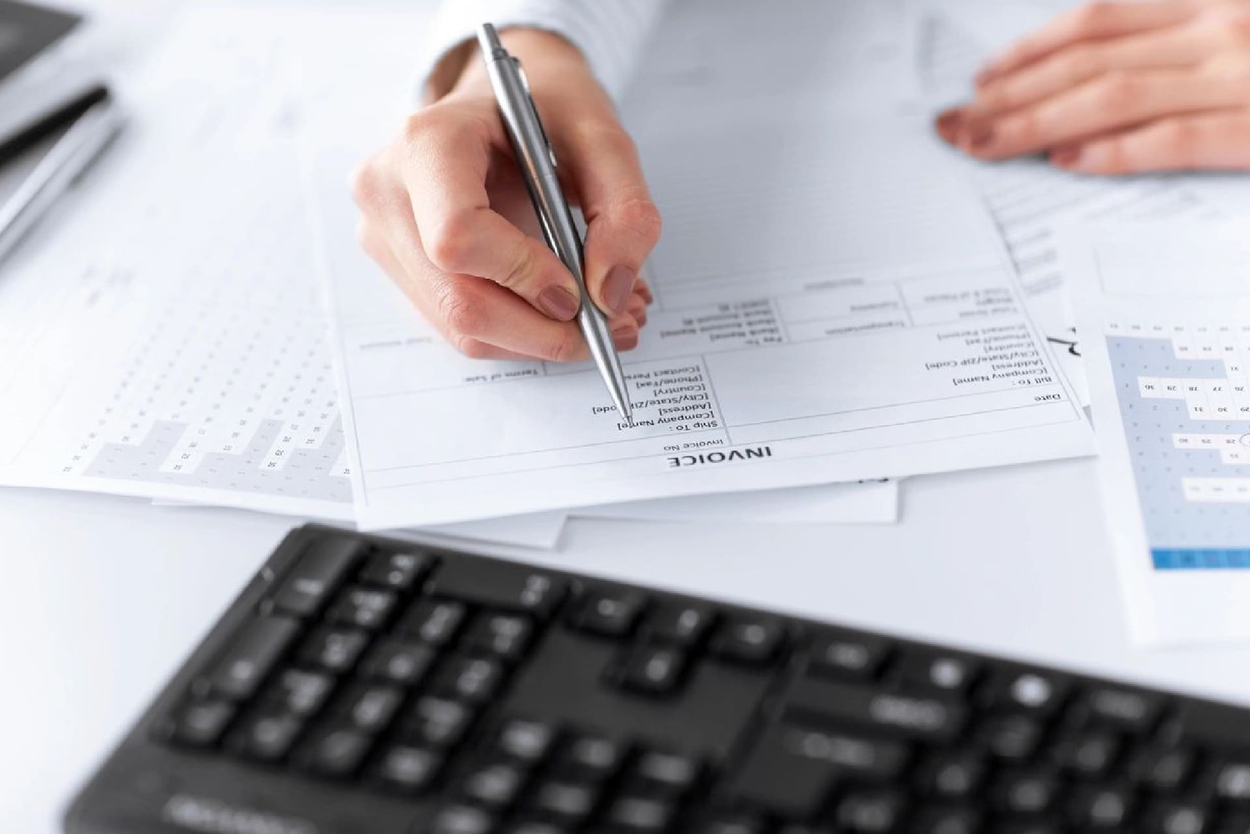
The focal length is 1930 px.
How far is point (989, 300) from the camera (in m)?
0.618
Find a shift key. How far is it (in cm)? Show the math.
Location: (876, 710)
Edge pixels: (786, 696), (965, 722)
Size in pixels = sqrt((965 - 786)^2 + (722 - 696)^2) = 181 px
Real size ≈ 4.3 cm
Depth = focal length * real size / size in pixels = 1930 * 4.3 / 181 = 45.9 cm
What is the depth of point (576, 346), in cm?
59.4
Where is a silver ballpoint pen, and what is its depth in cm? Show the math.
Location: (549, 201)
Edge pixels: (485, 24), (631, 421)
Size in pixels = sqrt((631 - 485)^2 + (421 - 24)^2) = 423 px
Real size ≈ 13.2 cm
Depth = focal length * real size / size in pixels = 1930 * 13.2 / 423 = 60.2 cm
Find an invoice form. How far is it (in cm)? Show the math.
Location: (732, 340)
Edge pixels: (344, 416), (1013, 290)
Size in pixels = sqrt((1013 - 344)^2 + (416 - 290)^2) = 681 px
Real size ≈ 21.1 cm
Depth = focal length * real size / size in pixels = 1930 * 21.1 / 681 = 59.8 cm
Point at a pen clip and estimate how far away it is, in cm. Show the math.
Location: (534, 109)
Edge pixels: (514, 57), (555, 167)
Size in pixels = sqrt((555 - 514)^2 + (167 - 57)^2) = 117 px
Real size ≈ 3.8 cm
Depth = focal length * real size / size in pixels = 1930 * 3.8 / 117 = 62.7 cm
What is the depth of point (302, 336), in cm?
62.7
